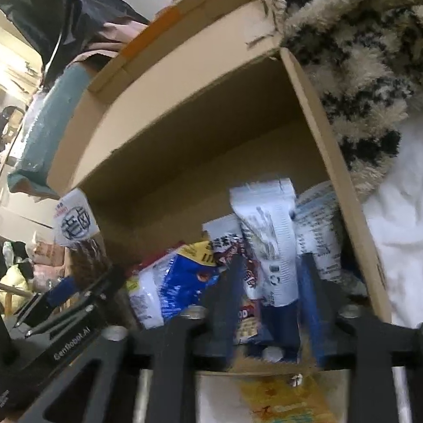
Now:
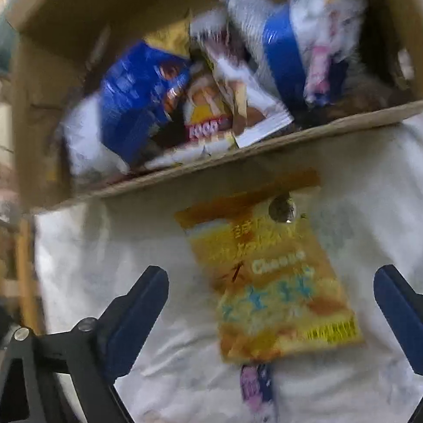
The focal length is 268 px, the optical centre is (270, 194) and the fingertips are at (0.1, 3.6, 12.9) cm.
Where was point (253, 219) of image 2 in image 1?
[275, 382]
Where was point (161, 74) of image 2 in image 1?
[198, 279]
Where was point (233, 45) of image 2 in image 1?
[247, 252]
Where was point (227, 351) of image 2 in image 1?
out of view
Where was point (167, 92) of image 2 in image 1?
[205, 289]
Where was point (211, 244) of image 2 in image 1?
[249, 390]
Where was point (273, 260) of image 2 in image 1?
[287, 406]
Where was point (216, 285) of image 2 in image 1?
[254, 414]
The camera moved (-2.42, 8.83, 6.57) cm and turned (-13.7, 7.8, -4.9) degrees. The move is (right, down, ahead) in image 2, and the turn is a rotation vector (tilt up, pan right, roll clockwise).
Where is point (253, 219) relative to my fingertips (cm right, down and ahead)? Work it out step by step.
Same point in image 1: (275, 382)
Lens distortion: too large to triangulate
Depth ≈ 13.5 cm
Right of the camera = (x - centre x) * depth / focal length = (253 - 270) * 13.5 / 268 = -0.9 cm
Down from the camera = (y - centre y) * depth / focal length = (219 - 194) * 13.5 / 268 = 1.3 cm
From the fingertips = (right, down, depth) - fingertips = (-0.9, 1.3, 13.5) - (0.1, 3.6, 12.9) = (-1.0, -2.3, 0.6) cm
If I closed now, would that point be between the fingertips? no
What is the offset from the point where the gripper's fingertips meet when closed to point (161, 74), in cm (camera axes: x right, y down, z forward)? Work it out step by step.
Same point in image 1: (198, 279)
Lens distortion: too large to triangulate
Depth ≈ 14.1 cm
Right of the camera ≈ -6.6 cm
Down from the camera ≈ -7.2 cm
From the fingertips = (right, down, depth) - fingertips = (-6.6, -7.2, 14.1) - (0.1, 3.6, 12.9) = (-6.7, -10.8, 1.2) cm
If I closed now, would that point be between the fingertips? no
